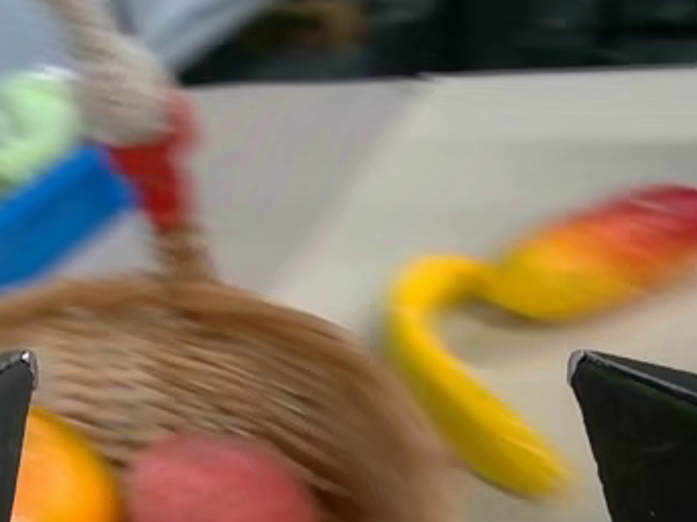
### What's the z-distance of the spot at pixel (x=291, y=214) from the camera, in centimetres? A rough figure will do.
51

### What distance is the spot at pixel (x=78, y=370) from the camera at, in centimetres? A rough figure will do.
25

### Depth ordering question: the spot at pixel (x=401, y=405) in front of the spot at pixel (x=594, y=315) relative to the camera? Yes or no?
yes

### How far would I have to move to get from the spot at pixel (x=594, y=315) to the spot at pixel (x=291, y=214) in a straight line, in centimetres? A rough figure will do.
20

### depth of the spot at pixel (x=175, y=498)
[centimetres] A rough figure will do.
22

